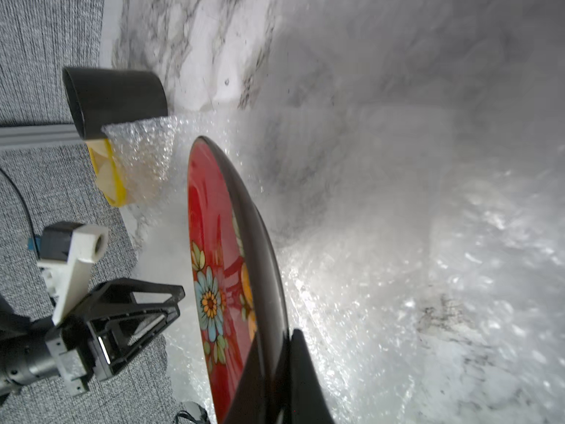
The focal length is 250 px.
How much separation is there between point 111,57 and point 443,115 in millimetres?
548

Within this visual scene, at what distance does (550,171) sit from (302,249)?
15.8cm

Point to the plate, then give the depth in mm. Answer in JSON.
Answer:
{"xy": [216, 281], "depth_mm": 147}

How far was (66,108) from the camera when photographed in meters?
0.653

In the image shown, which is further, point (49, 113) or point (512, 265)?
point (49, 113)

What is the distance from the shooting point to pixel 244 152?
0.246 meters

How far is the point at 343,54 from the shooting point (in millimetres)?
152

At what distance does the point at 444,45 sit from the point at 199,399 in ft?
1.512

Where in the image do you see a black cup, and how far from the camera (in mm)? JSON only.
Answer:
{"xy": [113, 100], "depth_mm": 288}

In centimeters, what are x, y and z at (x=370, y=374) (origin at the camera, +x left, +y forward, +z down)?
(-7.0, 20.2, 12.1)

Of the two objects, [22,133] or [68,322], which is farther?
[22,133]

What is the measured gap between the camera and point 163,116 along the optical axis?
1.091 ft

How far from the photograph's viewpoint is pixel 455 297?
144 mm

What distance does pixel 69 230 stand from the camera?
0.235 meters

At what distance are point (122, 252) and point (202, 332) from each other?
70.1 cm

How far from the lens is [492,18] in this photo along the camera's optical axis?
10.4 cm

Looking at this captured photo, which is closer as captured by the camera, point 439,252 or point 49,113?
point 439,252

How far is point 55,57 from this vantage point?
0.506 metres

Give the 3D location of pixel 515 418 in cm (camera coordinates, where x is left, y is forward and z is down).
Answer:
(-12.6, 13.9, 10.4)
